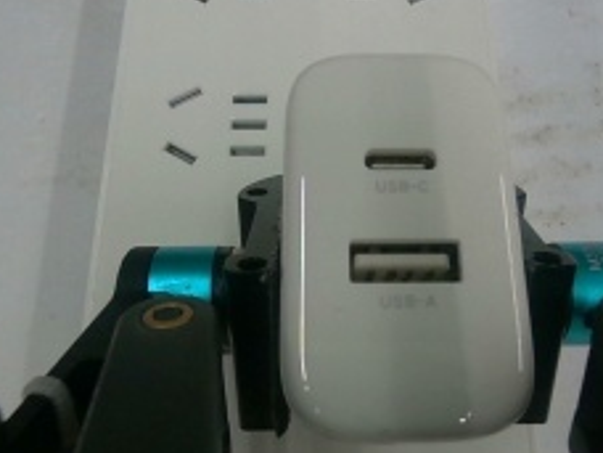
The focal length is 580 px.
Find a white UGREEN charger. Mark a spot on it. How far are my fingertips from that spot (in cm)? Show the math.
Where the fingertips would meet: pixel (375, 289), depth ~ 11.2 cm
White UGREEN charger: pixel (405, 343), depth ~ 7.3 cm
Ahead = object depth - fingertip depth = 7.3 - 11.2 = -3.9 cm
Right of the fingertips ~ 0.1 cm
Down from the fingertips ~ 0.4 cm
Straight-line distance = sqrt(ahead**2 + right**2 + down**2) = sqrt((-3.9)**2 + 0.1**2 + 0.4**2) = 3.9 cm
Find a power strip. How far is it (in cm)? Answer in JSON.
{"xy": [247, 9], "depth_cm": 13.4}
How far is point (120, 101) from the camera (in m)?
0.126
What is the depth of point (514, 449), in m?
0.104
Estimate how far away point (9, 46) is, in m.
0.166
